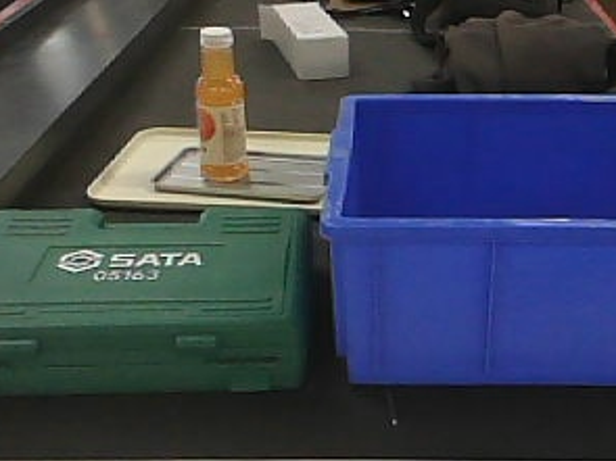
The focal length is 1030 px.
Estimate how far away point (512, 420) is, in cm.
92.6
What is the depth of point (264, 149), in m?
1.471
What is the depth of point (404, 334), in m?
0.924
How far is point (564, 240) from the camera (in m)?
0.857
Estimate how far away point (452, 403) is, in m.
0.940
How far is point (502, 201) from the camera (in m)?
1.201
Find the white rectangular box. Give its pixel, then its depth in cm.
(316, 49), 176.5 cm
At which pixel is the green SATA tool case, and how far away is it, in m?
(19, 303), 0.948 m
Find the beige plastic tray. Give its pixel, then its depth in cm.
(128, 176), 138.3 cm
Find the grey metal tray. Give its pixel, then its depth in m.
(272, 178), 1.375 m
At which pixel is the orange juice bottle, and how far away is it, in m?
(222, 94), 1.326 m
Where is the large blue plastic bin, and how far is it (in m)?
(475, 240), 0.863 m
